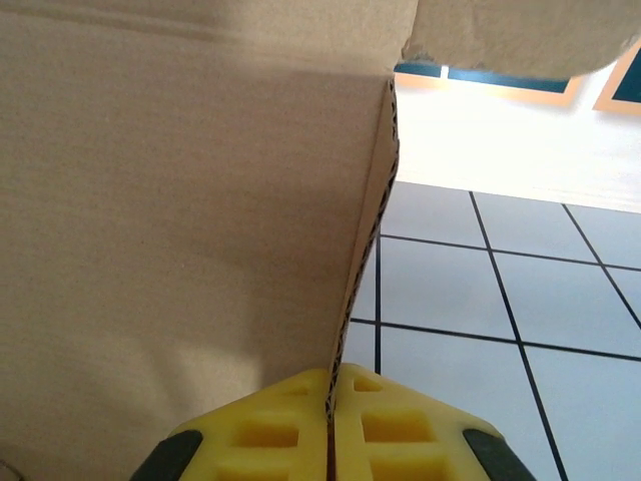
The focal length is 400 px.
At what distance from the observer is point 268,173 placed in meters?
0.095

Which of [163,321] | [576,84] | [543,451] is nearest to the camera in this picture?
[163,321]

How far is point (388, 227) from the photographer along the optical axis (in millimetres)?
363

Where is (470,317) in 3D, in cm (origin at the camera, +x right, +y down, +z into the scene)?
(11.0, 5.3, 29.0)

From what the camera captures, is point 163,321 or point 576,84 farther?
point 576,84

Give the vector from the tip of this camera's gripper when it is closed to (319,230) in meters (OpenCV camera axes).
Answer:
(-0.002, -0.038, 0.005)

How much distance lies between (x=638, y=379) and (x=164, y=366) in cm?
29.7

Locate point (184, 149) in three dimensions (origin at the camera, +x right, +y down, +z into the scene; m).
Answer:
(-0.033, -0.023, 0.096)

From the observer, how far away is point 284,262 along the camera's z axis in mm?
103

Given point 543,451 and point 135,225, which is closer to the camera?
point 135,225

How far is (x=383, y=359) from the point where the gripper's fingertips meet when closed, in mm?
172

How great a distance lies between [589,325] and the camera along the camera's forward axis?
29.2 centimetres

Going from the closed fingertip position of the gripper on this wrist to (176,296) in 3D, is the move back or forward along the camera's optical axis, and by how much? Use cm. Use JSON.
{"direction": "forward", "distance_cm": 2.0}

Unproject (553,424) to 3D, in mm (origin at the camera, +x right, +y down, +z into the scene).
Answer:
(138, 106, 231)

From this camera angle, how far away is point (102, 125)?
0.098 meters

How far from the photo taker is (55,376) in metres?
0.134

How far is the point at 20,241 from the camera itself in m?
0.114

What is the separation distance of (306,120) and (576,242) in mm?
375

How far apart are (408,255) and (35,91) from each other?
285 millimetres

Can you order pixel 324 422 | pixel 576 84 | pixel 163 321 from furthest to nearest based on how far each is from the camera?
pixel 576 84
pixel 163 321
pixel 324 422

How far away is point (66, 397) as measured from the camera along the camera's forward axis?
0.452 feet

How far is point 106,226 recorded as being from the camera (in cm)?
10.8

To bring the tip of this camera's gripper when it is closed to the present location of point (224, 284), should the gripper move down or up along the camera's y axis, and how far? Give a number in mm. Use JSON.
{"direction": "up", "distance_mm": 24}

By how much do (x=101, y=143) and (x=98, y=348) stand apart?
2.63 inches

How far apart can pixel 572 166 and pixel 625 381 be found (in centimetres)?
22.4

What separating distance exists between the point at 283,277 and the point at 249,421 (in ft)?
0.137

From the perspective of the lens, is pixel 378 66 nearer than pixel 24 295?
Yes
